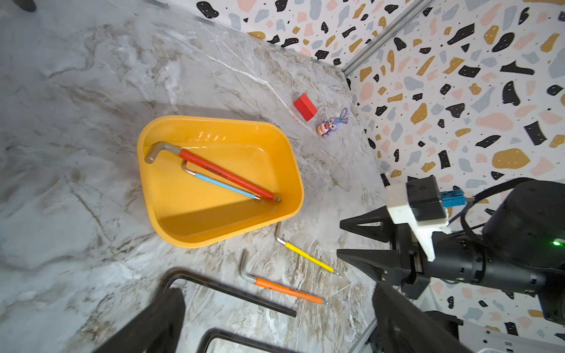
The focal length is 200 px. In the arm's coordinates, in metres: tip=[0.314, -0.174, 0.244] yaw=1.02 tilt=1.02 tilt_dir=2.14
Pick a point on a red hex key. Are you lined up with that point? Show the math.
Red hex key: pixel (226, 173)
Where the gripper would land if it went straight down: (179, 282)
Offset right in the image ≈ 0.040 m
Offset up in the image ≈ 0.154 m
Image right, in the arm's axes = (cos(yaw), sin(yaw)) = (cos(1.02), sin(1.02)) = (0.523, 0.852)
Image up, in the arm's axes = (-sin(yaw), cos(yaw)) = (-0.852, 0.523)
Move = offset right * image right + offset up * image up = 0.040 * (0.523, 0.852) + 0.154 * (-0.852, 0.523) = (-0.110, 0.115) m
Target = tip + move = (0.314, -0.174) + (-0.110, 0.115) = (0.204, -0.059) m
Distance to move = sqrt((-0.110)^2 + 0.115^2) = 0.159 m
Lined up (within 0.02 m)? 0.159 >= 0.02, so no
